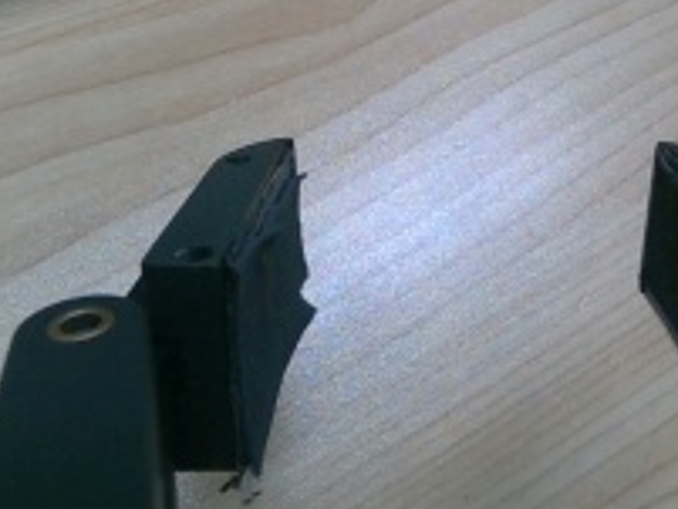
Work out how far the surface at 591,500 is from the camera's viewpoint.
126 millimetres.

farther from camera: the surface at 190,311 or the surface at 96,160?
The surface at 96,160.

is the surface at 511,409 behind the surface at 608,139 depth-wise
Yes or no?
No.

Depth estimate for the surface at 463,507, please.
123 millimetres.

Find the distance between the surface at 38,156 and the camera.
138 millimetres.

